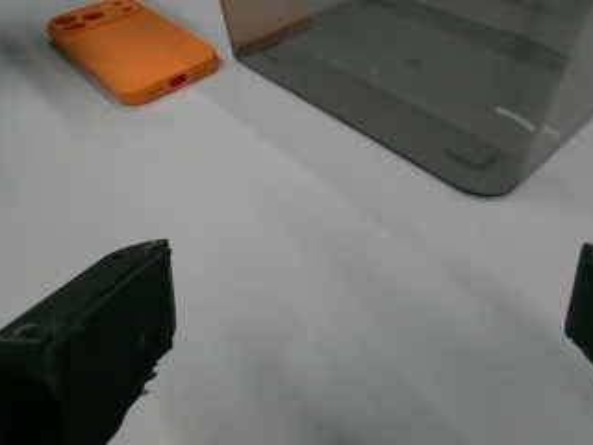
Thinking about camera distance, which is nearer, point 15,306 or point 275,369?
point 275,369

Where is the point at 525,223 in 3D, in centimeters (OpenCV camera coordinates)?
(10.3, 0.0, 17.3)

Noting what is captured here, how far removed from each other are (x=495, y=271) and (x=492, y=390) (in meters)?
0.049

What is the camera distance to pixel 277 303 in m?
0.162

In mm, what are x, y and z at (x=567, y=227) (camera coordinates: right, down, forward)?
(121, 2, 169)

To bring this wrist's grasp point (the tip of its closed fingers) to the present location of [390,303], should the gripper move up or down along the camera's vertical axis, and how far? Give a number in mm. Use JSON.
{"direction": "down", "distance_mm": 25}

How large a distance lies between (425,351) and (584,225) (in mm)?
98

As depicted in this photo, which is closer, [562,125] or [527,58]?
[562,125]

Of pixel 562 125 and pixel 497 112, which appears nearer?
pixel 562 125

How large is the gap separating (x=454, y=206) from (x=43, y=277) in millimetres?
187

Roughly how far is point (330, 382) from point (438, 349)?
40 mm

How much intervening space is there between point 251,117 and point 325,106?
0.149ft

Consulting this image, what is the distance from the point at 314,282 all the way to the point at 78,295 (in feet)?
0.364

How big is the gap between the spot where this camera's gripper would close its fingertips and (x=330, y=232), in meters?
0.071

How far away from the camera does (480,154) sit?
20.3cm

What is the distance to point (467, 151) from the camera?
0.206 metres

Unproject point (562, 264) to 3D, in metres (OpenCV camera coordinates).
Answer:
(0.110, 0.017, 0.158)

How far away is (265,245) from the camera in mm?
182

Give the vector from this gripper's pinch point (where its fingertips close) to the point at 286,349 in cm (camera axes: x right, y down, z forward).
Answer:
(-2.2, 4.0, 3.7)

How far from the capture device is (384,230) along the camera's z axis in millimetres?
179

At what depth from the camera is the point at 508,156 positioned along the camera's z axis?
7.87 inches

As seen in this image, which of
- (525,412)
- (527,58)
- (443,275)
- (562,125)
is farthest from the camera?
(527,58)

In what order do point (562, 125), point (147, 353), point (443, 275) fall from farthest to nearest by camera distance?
point (562, 125)
point (443, 275)
point (147, 353)

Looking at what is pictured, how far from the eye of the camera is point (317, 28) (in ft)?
1.032

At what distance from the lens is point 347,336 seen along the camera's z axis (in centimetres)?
14.9

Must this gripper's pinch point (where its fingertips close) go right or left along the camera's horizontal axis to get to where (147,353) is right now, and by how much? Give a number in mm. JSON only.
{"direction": "left", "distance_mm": 45}

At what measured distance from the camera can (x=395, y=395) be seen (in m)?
0.133
